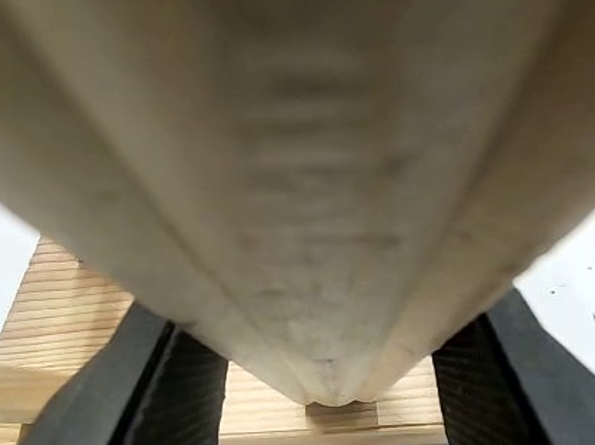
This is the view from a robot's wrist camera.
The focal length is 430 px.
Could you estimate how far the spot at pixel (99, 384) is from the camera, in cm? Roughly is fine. 6 cm
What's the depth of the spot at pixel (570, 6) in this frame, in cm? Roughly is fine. 3 cm
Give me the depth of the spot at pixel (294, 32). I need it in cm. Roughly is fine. 3 cm
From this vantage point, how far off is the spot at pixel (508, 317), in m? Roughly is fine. 0.06 m
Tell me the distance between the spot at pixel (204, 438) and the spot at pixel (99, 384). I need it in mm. 26 mm
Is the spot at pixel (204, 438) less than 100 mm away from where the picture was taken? yes
